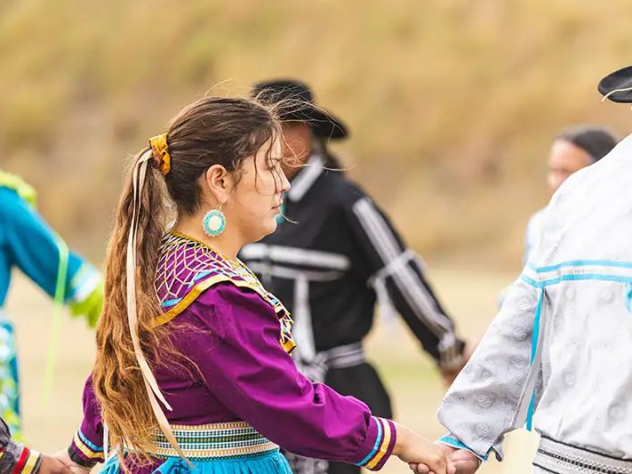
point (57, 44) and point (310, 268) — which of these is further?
point (57, 44)

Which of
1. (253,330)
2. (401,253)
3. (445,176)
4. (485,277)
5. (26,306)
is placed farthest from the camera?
(445,176)

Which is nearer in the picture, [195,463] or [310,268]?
[195,463]

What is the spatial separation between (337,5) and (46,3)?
7629 mm

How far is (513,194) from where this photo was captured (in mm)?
51012

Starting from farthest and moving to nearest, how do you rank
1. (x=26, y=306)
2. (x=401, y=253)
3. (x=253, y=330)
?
(x=26, y=306) > (x=401, y=253) > (x=253, y=330)

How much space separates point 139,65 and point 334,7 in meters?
4.99

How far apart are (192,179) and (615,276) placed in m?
1.00

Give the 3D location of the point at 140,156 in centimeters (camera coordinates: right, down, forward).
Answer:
(-39, -18, 545)

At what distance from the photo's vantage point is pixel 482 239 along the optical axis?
161 ft

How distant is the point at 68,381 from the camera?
21.4 m

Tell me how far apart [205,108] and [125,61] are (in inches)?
2144

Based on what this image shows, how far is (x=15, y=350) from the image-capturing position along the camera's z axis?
876cm

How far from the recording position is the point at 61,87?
194 ft

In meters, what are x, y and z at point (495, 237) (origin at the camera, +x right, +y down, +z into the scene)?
(3.61, 0.00, 48.95)

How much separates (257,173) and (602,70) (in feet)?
162

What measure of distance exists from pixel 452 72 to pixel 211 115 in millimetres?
50834

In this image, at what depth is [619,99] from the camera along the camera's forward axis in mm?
5230

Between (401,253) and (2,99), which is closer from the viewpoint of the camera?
(401,253)

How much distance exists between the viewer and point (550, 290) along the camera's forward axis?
210 inches

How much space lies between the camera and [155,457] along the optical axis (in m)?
5.33

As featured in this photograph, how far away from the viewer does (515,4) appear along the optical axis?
57401mm

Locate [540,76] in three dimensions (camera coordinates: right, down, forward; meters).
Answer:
(5.05, -3.61, 54.60)
